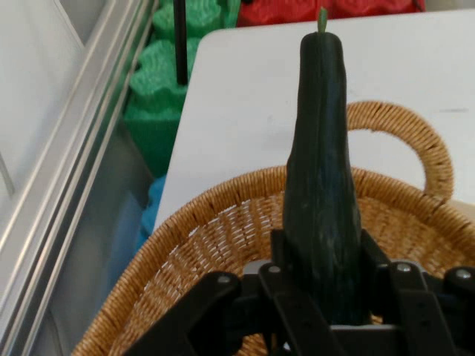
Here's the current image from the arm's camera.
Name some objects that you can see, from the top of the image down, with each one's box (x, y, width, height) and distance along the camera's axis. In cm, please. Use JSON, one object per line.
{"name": "green egg carton", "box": [124, 0, 116, 177], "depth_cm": 68.1}
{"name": "brown wicker basket", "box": [74, 102, 401, 253], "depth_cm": 35.3}
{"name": "blue plastic object", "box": [136, 175, 30, 77], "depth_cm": 70.3}

